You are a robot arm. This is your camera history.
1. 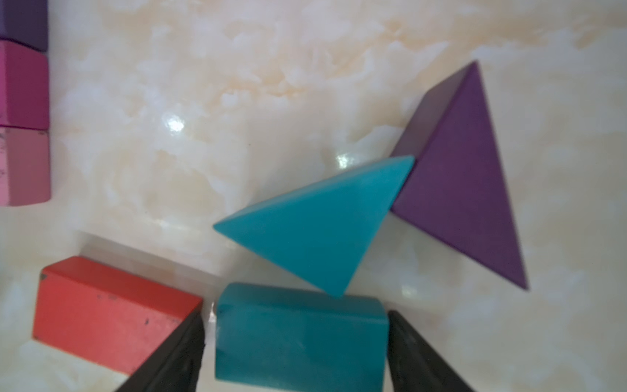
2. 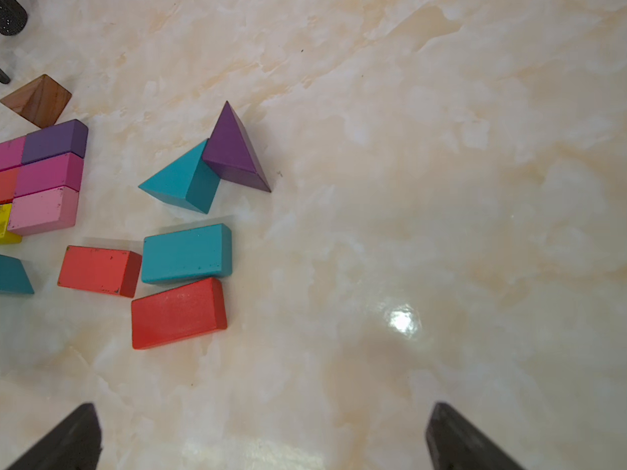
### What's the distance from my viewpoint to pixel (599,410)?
165 millimetres

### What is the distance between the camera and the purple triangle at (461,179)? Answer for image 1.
68 millimetres

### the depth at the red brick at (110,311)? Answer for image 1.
88 millimetres

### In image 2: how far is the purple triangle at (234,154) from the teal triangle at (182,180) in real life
38 millimetres

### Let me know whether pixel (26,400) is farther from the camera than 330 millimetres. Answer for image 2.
No

